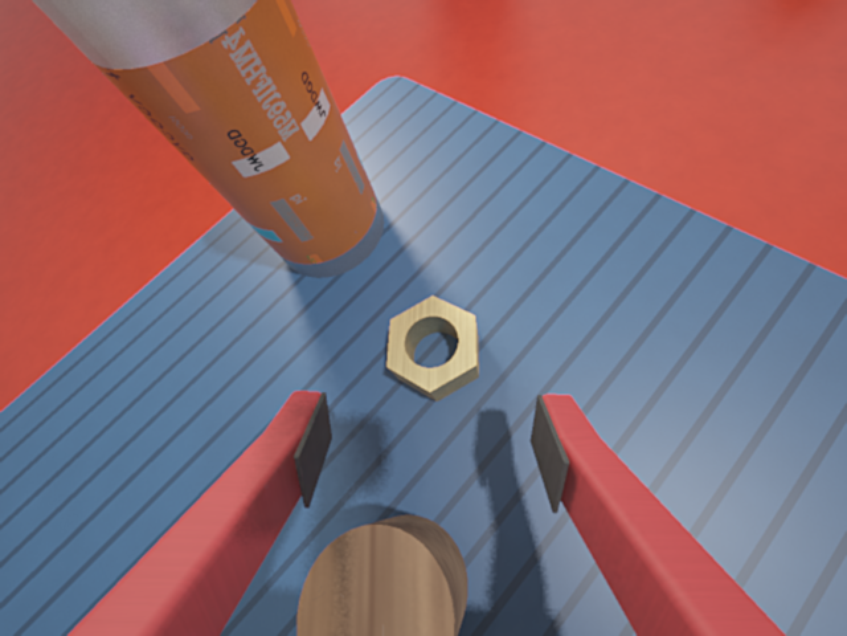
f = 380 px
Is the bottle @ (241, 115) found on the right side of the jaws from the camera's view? no
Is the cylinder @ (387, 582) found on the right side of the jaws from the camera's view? no
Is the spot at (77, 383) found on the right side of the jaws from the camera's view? no
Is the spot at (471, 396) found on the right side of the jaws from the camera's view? yes
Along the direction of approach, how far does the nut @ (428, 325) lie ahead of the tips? 6.6 cm along the approach axis.
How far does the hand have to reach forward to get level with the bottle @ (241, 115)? Roughly 4.7 cm ahead of the tips.
